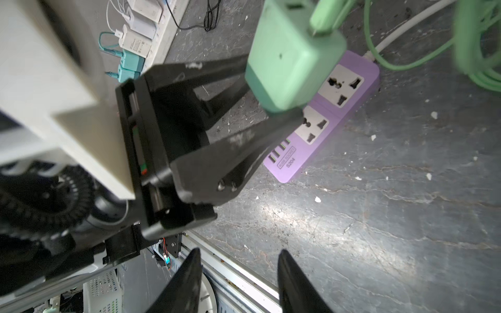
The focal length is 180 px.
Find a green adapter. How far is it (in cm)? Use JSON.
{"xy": [298, 49], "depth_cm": 7.2}
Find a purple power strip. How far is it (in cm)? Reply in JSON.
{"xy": [284, 162], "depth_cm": 23.6}
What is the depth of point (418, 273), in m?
0.182
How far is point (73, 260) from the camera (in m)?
0.150
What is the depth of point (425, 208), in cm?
17.7
